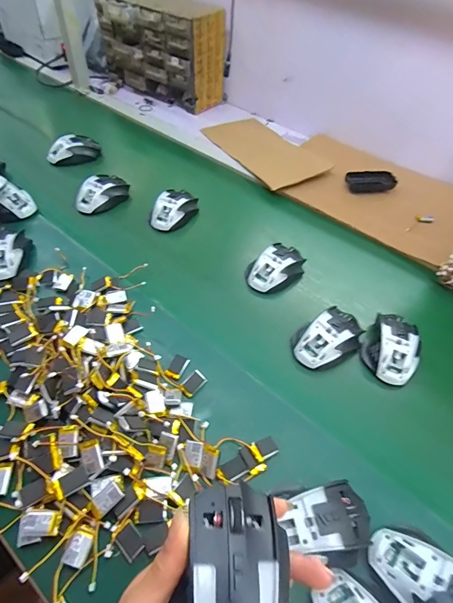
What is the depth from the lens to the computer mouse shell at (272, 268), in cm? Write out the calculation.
Edge pixels: (296, 249), (254, 291)
Real span across the view ~ 10.1 cm
Span in pixels = sqrt((296 - 254)**2 + (291 - 249)**2) = 59 px
Focal length ~ 340 px
Depth = focal length * real span / span in pixels = 340 * 10.1 / 59 = 58.2 cm
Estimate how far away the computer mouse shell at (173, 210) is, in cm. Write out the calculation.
Edge pixels: (151, 210), (198, 210)
Real span across the view ~ 9.2 cm
Span in pixels = 198 - 151 = 47 px
Depth = focal length * real span / span in pixels = 340 * 9.2 / 47 = 66.6 cm
